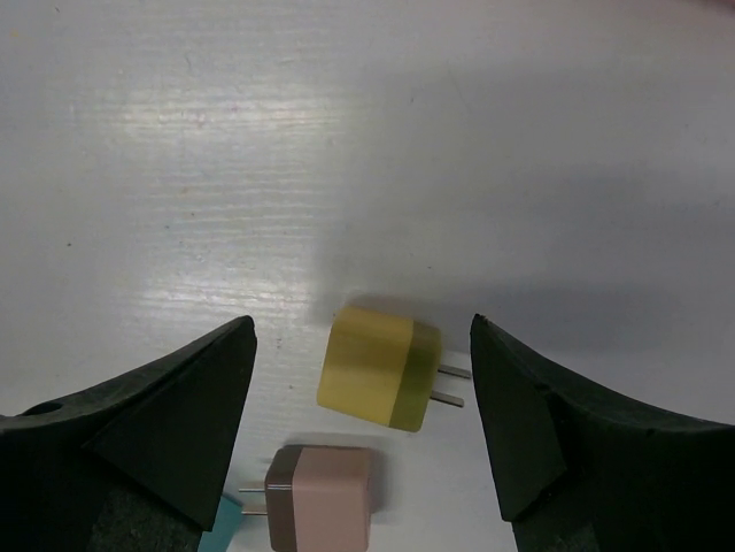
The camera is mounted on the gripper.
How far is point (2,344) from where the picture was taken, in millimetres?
219
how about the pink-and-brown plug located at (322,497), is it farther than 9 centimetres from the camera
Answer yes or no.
yes
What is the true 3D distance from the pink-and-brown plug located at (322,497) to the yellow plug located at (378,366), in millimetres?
66
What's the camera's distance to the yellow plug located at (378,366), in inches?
7.0
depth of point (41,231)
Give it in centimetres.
20.4
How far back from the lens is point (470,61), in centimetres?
17.4
